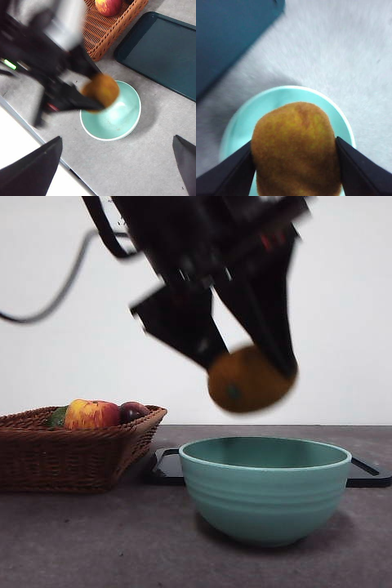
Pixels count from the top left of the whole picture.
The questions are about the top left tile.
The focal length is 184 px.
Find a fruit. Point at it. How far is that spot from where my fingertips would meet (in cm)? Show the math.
Where the fingertips would meet: at (119, 141), depth ≈ 12.3 cm
Fruit: at (101, 90), depth ≈ 27.0 cm
Forward = object depth − fingertip depth = 27.0 − 12.3 = 14.7 cm
Right of the fingertips ≈ -2.5 cm
Down from the fingertips ≈ -4.0 cm
Distance = √(forward² + right² + down²) = √(14.7² + (-2.5)² + (-4.0)²) = 15.4 cm
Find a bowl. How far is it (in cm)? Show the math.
Position in the image: (124, 118)
Opposite edges: (89, 135), (137, 94)
Size in pixels = √((137 − 89)² + (135 − 94)²) = 63 px
True size ≈ 12.2 cm
Depth = focal length × true size / size in pixels = 184 × 12.2 / 63 = 35.6 cm
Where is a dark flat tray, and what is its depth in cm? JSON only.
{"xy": [179, 57], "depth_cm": 40.8}
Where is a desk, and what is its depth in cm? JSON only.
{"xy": [163, 147], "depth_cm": 34.6}
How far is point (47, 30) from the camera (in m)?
0.19
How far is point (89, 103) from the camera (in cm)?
25.3
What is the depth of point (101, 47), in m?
0.41
